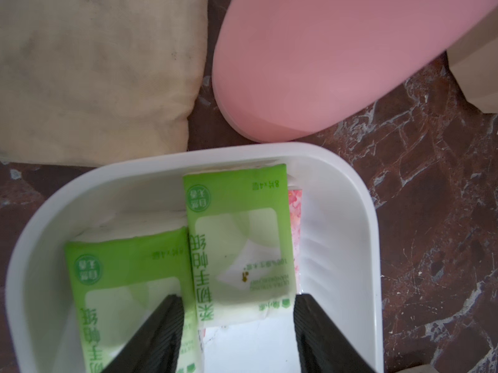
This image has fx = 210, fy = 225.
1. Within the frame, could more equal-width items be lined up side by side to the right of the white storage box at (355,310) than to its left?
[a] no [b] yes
a
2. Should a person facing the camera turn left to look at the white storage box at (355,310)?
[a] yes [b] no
a
